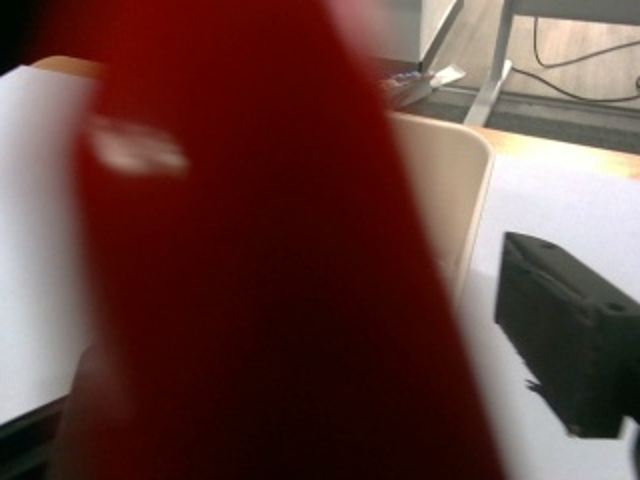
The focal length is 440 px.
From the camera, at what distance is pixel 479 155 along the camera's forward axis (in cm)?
20.8

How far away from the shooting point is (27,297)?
0.301m

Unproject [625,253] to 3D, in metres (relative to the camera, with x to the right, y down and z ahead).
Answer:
(0.201, 0.009, 0.275)

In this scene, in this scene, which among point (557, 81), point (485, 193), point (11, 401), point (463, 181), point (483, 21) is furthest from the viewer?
point (483, 21)

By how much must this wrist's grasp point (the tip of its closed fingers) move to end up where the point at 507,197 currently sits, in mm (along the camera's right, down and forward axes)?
(125, -39, 206)

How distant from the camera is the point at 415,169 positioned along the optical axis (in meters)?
0.234

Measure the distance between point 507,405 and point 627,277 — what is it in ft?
0.402

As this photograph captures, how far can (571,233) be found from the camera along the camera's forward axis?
0.289 metres

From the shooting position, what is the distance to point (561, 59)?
156.3 centimetres

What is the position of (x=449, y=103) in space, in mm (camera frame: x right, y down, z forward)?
(434, -460, 1437)

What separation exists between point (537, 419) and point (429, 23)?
5.169 ft

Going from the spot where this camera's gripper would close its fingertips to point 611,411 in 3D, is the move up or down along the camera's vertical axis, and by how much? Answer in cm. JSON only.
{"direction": "down", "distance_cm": 2.1}

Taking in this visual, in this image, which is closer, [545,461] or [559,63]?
[545,461]

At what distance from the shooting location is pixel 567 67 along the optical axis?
5.010 ft

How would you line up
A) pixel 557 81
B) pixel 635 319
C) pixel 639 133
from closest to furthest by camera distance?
1. pixel 635 319
2. pixel 639 133
3. pixel 557 81

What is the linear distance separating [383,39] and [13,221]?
1.432m

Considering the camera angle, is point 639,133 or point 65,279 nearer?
point 65,279

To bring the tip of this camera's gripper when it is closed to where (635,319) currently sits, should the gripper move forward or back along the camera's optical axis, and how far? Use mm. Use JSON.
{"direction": "back", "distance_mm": 48}

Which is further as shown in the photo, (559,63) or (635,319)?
(559,63)

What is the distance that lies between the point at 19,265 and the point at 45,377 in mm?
105

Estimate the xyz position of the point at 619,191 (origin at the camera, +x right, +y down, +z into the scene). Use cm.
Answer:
(22.3, -3.6, 31.1)

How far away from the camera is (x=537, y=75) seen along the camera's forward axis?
1503 mm

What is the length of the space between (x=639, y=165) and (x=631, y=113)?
1.280 metres

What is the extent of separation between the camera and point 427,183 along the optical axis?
23.6 centimetres

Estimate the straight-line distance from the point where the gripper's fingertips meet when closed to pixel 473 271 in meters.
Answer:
0.188

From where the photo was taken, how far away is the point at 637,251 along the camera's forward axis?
27.4 cm

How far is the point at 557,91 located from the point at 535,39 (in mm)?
376
